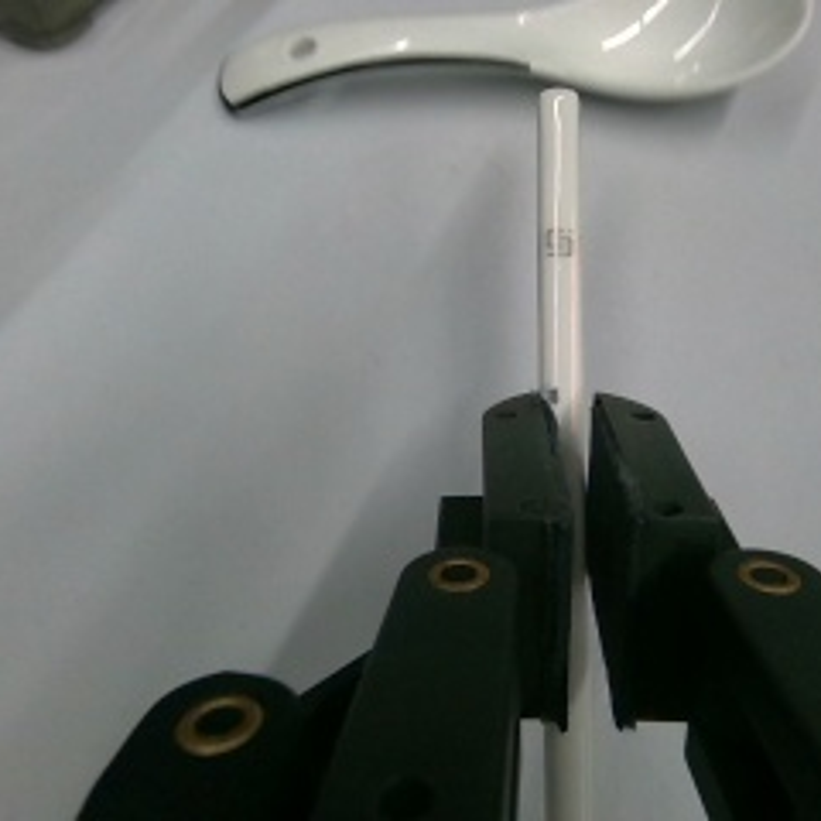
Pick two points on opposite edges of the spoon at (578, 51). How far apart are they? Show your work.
Physical span ≈ 12.6 cm
Opposite edges: (230, 57), (791, 48)
Span in pixels = √((791 − 230)² + (57 − 48)²) = 561 px
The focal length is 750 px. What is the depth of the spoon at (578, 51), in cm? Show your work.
Depth = focal length × physical span ÷ span in pixels = 750 × 12.6 ÷ 561 = 16.8 cm
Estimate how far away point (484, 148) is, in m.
0.17
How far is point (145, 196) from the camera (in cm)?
15.3
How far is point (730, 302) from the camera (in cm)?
15.9
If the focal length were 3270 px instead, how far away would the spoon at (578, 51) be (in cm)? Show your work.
Depth = focal length × physical span ÷ span in pixels = 3270 × 12.6 ÷ 561 = 73.4 cm
